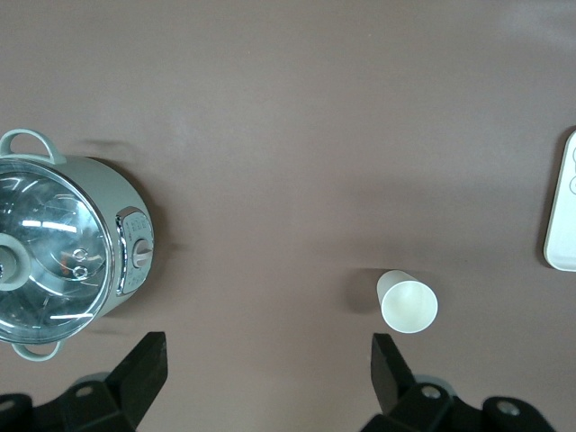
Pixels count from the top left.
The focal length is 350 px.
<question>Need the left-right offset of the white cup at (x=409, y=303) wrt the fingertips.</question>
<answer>About 0.173 m right, I think.</answer>
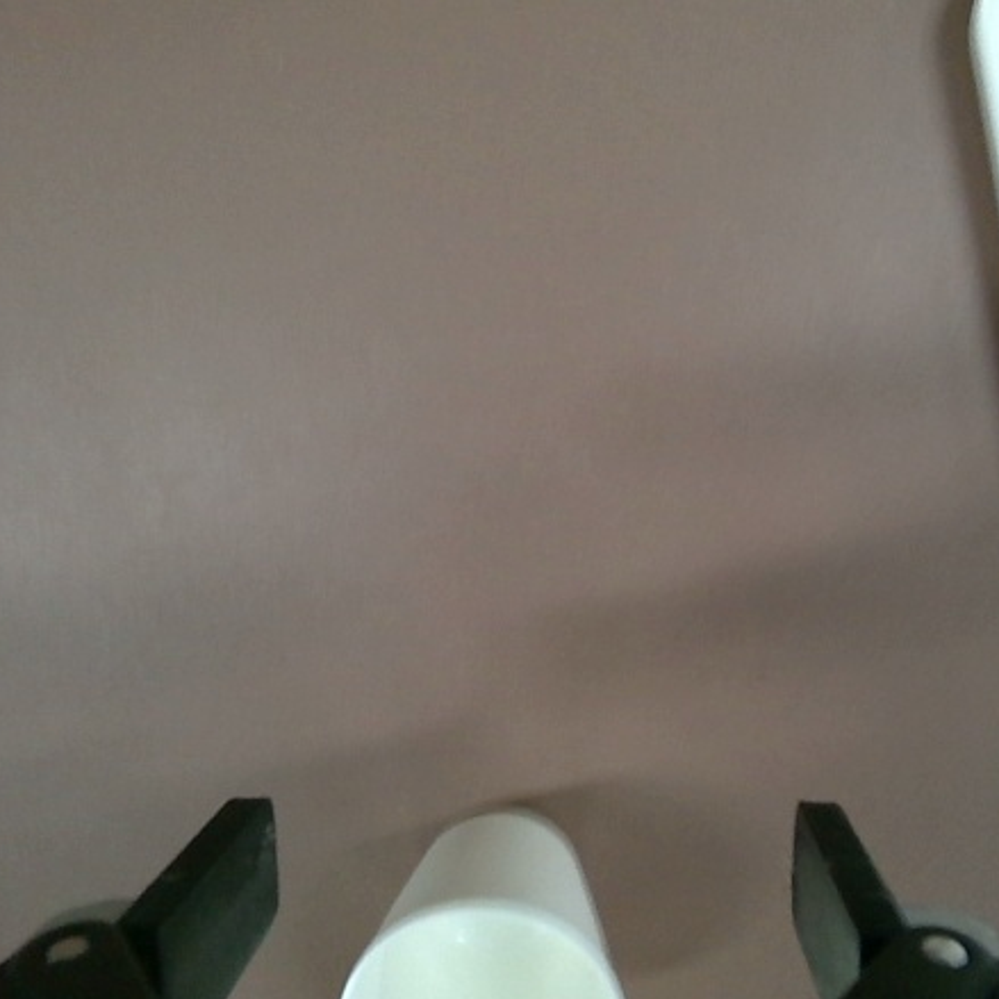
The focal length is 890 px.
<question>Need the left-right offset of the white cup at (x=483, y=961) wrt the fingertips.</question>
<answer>About 0.018 m left, I think.</answer>
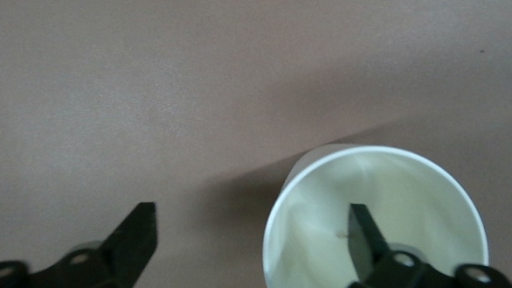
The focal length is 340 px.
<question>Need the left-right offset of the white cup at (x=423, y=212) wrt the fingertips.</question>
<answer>About 0.084 m right, I think.</answer>
